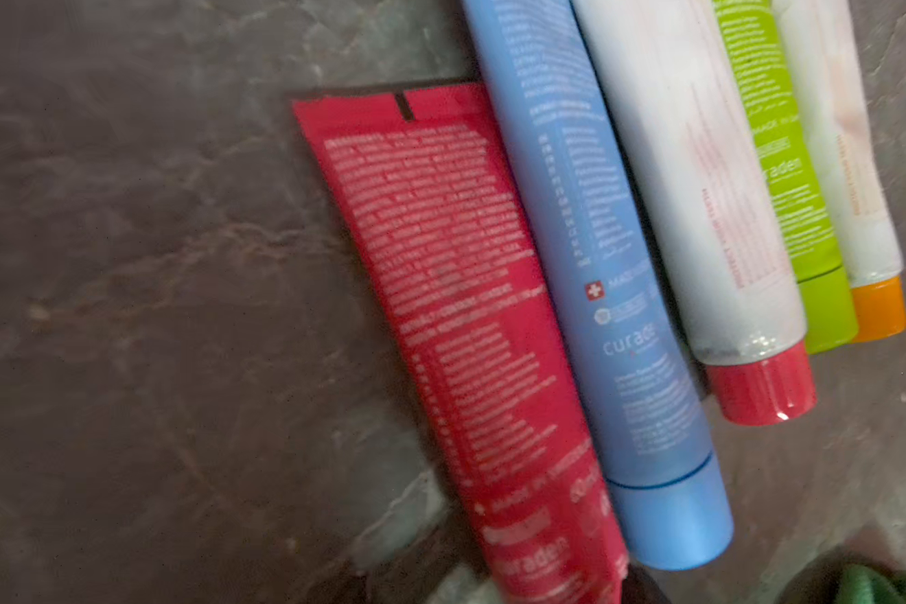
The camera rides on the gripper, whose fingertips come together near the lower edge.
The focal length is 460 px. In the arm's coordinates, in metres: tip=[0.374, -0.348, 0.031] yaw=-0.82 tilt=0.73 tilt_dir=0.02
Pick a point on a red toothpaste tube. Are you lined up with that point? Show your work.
Red toothpaste tube: at (458, 322)
Where the gripper would land if lowered vertically: (495, 587)
Error right in the image ≈ -0.009 m
Error up in the image ≈ 0.052 m
Image right, in the arm's axes = (cos(yaw), sin(yaw)) = (cos(-0.82), sin(-0.82)) = (0.682, -0.731)
Image up, in the arm's axes = (-sin(yaw), cos(yaw)) = (0.731, 0.682)
Move = error right × image right + error up × image up = -0.009 × (0.682, -0.731) + 0.052 × (0.731, 0.682) = (0.032, 0.042) m
Target = tip + move = (0.374, -0.348) + (0.032, 0.042) = (0.406, -0.306) m
Distance to move = √(0.032² + 0.042²) = 0.053 m
Lined up (within 0.02 m)? 0.053 ≥ 0.02, so no
